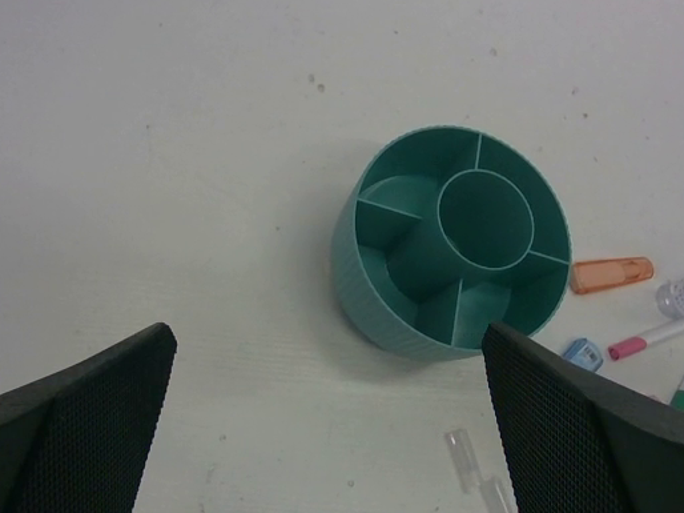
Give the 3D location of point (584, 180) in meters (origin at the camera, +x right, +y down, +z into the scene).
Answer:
(0.225, -0.070, 0.477)

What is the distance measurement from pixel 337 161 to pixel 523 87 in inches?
8.21

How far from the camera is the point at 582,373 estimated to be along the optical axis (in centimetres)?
10.2

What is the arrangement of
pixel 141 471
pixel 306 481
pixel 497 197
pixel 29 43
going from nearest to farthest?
pixel 141 471
pixel 497 197
pixel 306 481
pixel 29 43

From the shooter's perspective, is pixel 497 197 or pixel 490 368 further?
pixel 497 197

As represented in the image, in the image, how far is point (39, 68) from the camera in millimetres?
389

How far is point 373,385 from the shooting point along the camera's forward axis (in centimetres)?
37.5

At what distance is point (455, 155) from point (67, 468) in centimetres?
31.8

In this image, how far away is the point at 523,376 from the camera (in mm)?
116

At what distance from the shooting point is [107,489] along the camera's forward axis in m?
0.109

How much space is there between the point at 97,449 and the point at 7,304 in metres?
0.285

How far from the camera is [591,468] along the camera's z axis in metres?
0.083

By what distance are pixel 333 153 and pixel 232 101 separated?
0.296 ft

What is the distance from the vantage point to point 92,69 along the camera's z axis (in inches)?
15.68

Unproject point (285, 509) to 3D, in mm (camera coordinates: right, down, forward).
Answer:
(-37, 167, 337)

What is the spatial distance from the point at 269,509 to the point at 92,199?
0.806 feet

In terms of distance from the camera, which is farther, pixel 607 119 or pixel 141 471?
pixel 607 119

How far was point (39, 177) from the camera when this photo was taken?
36.5 centimetres

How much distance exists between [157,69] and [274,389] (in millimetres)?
263

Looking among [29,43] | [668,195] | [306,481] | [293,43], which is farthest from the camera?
[668,195]

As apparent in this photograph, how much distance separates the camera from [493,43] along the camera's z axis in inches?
19.73

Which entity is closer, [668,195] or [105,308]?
[105,308]

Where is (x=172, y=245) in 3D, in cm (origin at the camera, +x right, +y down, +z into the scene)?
(-12.1, -0.7, 37.2)
